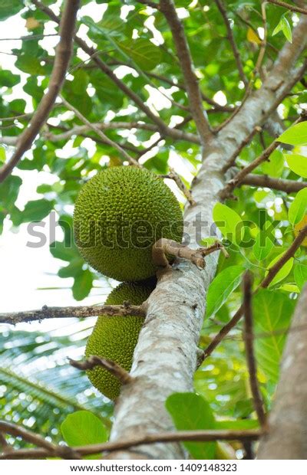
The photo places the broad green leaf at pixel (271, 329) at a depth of 5.8 feet.
